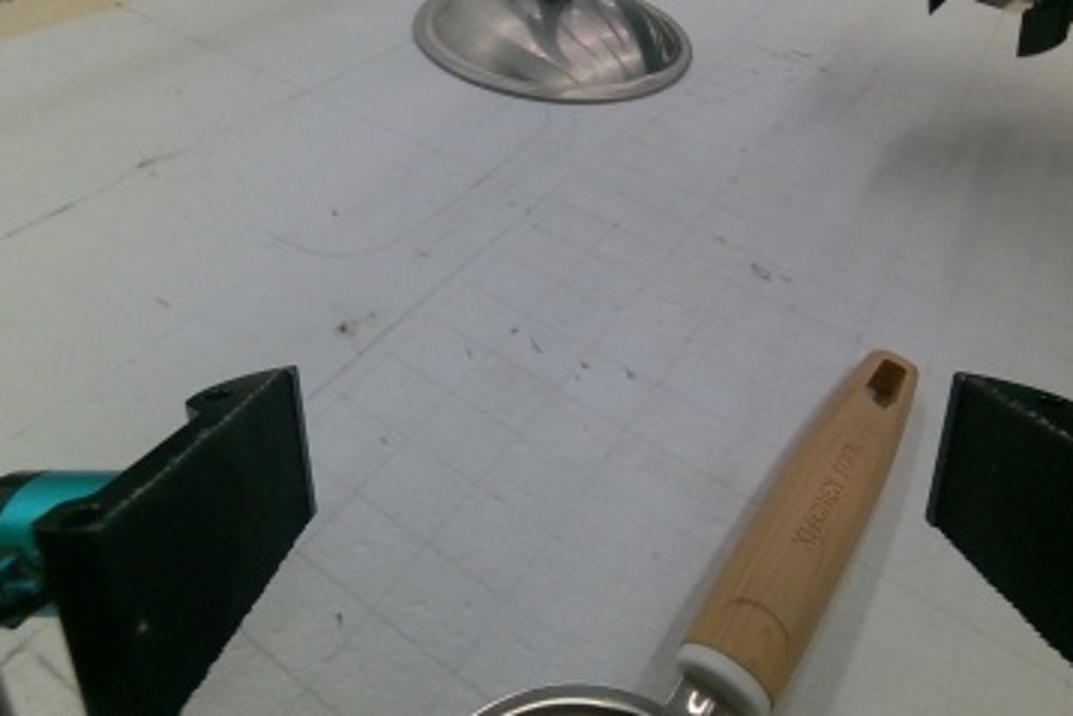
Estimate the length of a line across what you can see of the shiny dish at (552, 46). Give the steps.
Actual span ≈ 14.0 cm
Edges: (424, 52), (690, 52)
Apparent span = 690 - 424 = 266 px
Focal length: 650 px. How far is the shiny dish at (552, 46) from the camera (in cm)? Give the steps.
Depth = focal length * actual span / apparent span = 650 * 14.0 / 266 = 34.2 cm
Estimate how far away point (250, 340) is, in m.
0.192
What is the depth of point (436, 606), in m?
0.147
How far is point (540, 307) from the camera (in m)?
0.215
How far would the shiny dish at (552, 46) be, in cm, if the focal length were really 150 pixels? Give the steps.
Depth = focal length * actual span / apparent span = 150 * 14.0 / 266 = 7.9 cm
